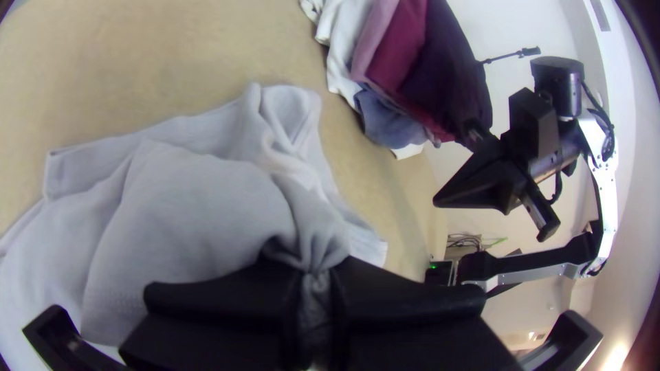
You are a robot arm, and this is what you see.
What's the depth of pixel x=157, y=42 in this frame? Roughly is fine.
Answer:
128 mm
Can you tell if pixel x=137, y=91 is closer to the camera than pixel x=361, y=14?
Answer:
yep
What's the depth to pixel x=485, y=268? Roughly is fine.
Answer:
332 mm
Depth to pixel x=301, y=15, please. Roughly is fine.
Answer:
268 mm
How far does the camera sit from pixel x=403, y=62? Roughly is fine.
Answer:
227 mm
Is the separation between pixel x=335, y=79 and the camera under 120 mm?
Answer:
nope
